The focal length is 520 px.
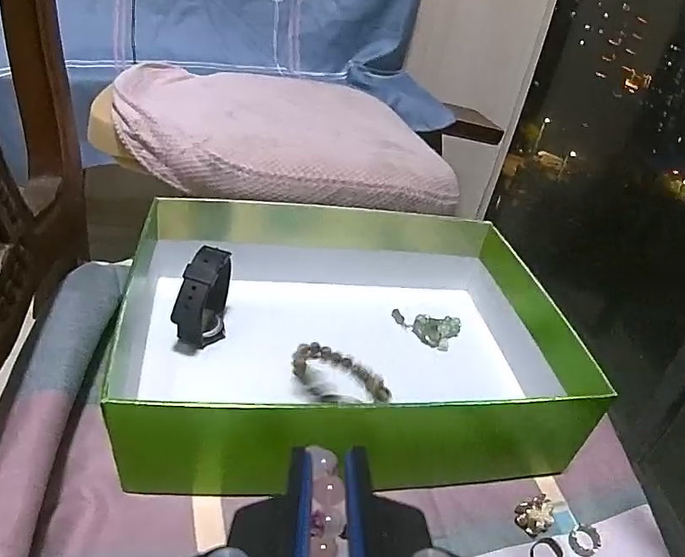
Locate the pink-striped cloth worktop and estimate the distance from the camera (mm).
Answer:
(121, 537), 218 mm

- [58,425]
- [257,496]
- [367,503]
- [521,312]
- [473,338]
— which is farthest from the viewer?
[473,338]

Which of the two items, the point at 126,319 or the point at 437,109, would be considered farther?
the point at 437,109

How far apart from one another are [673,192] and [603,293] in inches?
10.83

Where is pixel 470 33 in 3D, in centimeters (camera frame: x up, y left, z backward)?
(57.8, -30.0, -110.2)

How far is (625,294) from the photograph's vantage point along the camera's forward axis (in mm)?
943

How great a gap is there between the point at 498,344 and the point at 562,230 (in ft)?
2.82

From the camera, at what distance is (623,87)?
3.122ft

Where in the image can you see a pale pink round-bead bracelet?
(329, 499)

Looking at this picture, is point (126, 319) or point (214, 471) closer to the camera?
point (214, 471)

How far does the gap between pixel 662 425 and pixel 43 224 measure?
3.093 ft

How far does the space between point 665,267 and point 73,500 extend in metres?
0.98

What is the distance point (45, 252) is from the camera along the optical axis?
0.28 metres

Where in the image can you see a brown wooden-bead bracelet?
(339, 374)

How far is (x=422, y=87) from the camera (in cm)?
107.0

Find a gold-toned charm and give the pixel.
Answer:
(535, 514)

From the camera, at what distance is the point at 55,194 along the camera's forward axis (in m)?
0.30

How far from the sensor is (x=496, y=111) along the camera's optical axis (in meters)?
1.23

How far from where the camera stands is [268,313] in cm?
39.0

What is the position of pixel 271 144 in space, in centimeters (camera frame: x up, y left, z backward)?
(12.7, 6.6, -47.9)

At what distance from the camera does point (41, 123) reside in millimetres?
298
